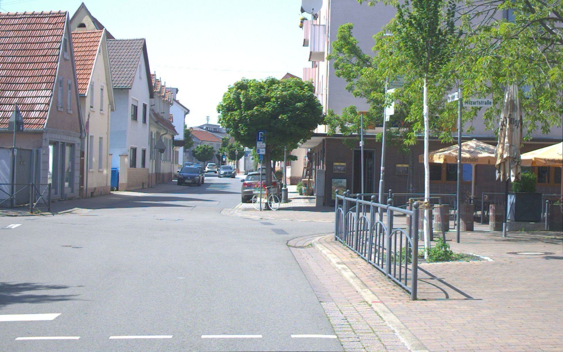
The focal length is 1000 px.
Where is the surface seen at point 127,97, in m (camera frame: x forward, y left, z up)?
(57.43, 8.67, 4.28)

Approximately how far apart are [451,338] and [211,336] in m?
2.03

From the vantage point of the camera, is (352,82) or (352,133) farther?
(352,82)

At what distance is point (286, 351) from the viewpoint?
7927mm

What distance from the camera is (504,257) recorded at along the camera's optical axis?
51.8 ft

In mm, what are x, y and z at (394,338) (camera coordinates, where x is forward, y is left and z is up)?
(8605, -986, -1408)

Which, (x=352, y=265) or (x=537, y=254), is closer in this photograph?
(x=352, y=265)

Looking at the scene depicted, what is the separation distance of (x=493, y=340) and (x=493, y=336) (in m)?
0.11

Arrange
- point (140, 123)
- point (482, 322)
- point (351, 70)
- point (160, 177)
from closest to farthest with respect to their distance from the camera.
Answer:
point (482, 322), point (351, 70), point (140, 123), point (160, 177)

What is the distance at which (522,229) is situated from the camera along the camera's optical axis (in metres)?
23.5

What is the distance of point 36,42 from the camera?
40.3 metres

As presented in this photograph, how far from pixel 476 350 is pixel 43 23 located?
35.5 meters

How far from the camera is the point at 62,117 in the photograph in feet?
128

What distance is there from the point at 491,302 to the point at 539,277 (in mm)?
2602

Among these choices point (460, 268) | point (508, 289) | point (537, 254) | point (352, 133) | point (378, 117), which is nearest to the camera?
point (508, 289)

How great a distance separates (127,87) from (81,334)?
49.5m

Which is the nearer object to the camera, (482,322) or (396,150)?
(482,322)

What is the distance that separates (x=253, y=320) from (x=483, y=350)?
8.06 ft

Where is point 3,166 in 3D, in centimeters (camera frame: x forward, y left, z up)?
(3346, 921, 21)

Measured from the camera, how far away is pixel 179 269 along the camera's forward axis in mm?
14918

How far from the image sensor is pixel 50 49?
131 ft

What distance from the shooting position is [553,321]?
9320 millimetres

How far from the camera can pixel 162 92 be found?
65.8 m
